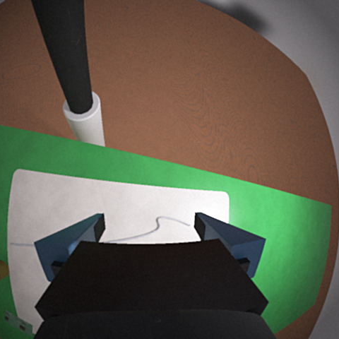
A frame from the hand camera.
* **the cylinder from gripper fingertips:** 37 centimetres
